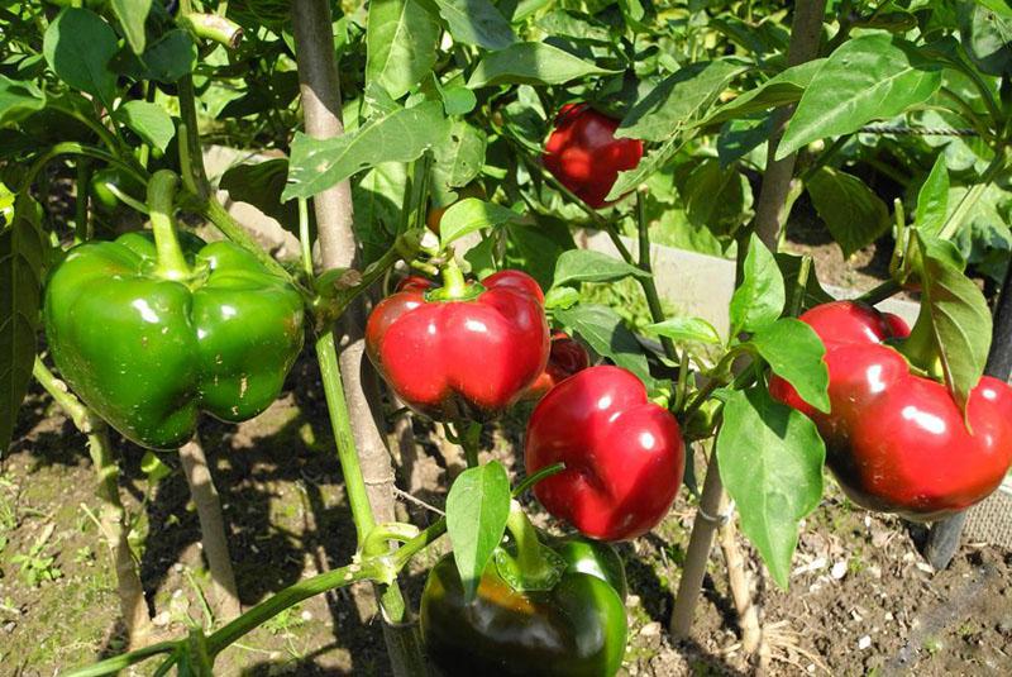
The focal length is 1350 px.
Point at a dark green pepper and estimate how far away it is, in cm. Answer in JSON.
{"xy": [170, 329], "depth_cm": 53.0}
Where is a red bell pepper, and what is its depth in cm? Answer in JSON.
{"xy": [461, 344], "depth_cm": 54.4}
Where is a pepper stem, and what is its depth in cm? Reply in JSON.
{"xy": [166, 225], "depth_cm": 52.6}
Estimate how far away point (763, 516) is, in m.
0.45
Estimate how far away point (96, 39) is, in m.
0.51
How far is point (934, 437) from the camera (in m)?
0.50
